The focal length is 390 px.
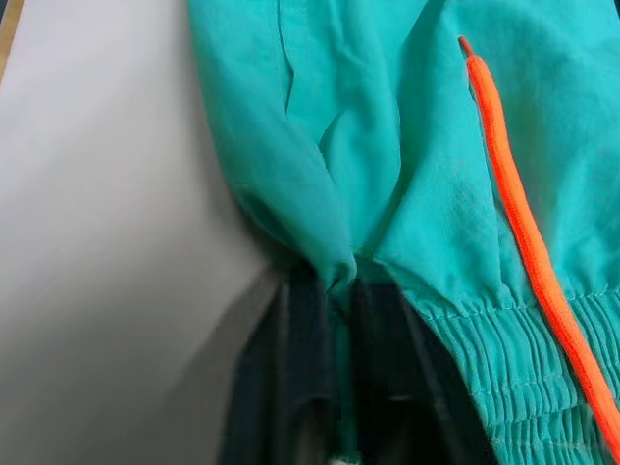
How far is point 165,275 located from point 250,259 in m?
0.020

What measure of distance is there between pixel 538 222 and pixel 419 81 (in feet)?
0.178

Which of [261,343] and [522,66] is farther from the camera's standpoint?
[522,66]

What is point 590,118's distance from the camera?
0.114 metres

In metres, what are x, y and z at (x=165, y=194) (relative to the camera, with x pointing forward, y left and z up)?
(0.096, 0.036, 0.009)

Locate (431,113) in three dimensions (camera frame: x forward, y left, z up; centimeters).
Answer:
(10.9, -3.5, 3.4)

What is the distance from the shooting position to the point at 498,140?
0.115m

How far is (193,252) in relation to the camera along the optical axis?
0.093 metres

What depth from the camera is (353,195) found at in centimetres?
9.8

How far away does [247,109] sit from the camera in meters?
0.092

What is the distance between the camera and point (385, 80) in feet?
0.358

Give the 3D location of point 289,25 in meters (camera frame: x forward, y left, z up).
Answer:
(0.110, 0.006, 0.060)

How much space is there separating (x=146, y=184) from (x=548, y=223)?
11.1 centimetres

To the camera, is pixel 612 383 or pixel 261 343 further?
pixel 612 383

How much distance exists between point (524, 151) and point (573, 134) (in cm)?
1.4

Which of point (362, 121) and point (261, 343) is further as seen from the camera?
point (362, 121)

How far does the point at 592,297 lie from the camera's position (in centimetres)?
10.5

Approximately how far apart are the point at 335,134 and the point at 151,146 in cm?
4.8

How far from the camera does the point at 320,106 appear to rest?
0.345 ft

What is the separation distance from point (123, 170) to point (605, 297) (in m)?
0.133

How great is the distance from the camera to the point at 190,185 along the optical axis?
98 millimetres
